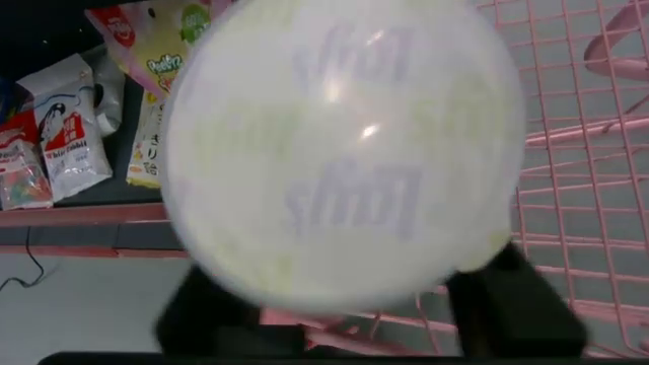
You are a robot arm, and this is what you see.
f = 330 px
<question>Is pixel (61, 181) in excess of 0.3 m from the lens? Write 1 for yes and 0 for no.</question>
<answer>1</answer>
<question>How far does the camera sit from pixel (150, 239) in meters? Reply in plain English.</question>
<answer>Maybe 1.024 m.</answer>
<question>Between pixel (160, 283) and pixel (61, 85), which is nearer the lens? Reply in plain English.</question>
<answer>Pixel (61, 85) is closest.</answer>
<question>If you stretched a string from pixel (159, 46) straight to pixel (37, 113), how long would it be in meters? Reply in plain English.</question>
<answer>They're about 0.426 m apart.</answer>
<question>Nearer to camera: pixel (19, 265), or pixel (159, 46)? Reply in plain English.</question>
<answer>The closer one is pixel (159, 46).</answer>
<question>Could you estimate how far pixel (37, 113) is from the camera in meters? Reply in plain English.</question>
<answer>Maybe 0.566 m.</answer>
